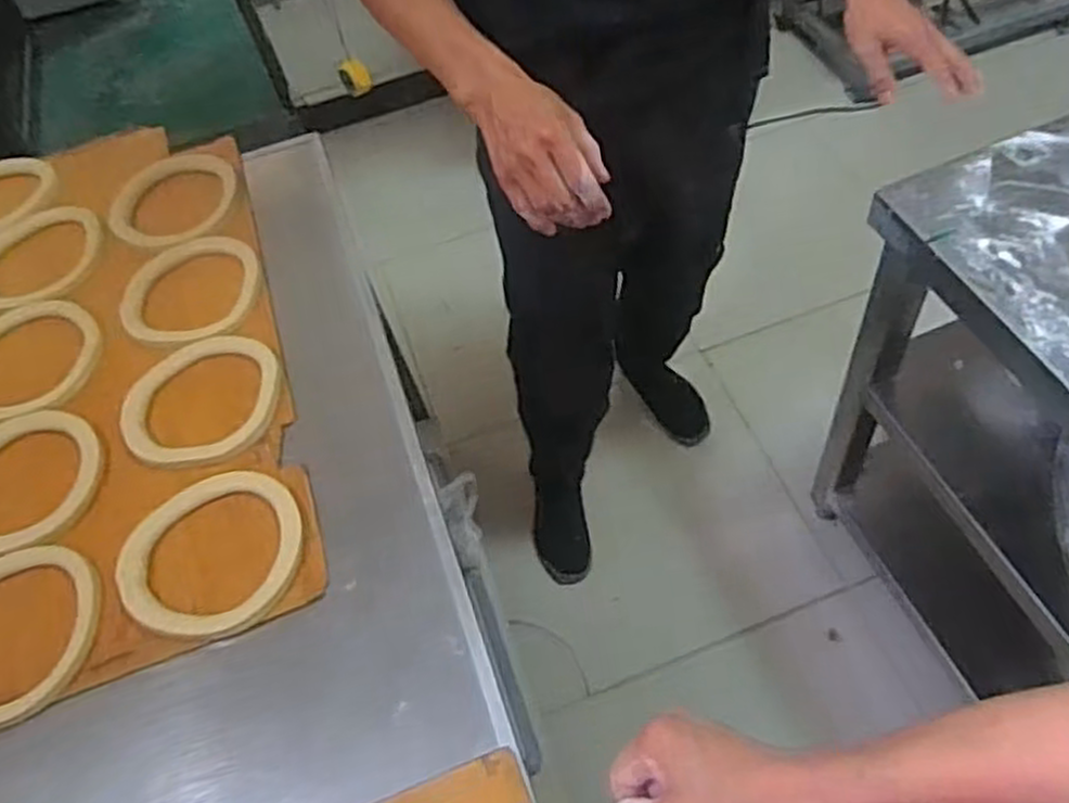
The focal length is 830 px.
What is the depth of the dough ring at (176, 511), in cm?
75.8
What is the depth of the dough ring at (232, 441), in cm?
85.0
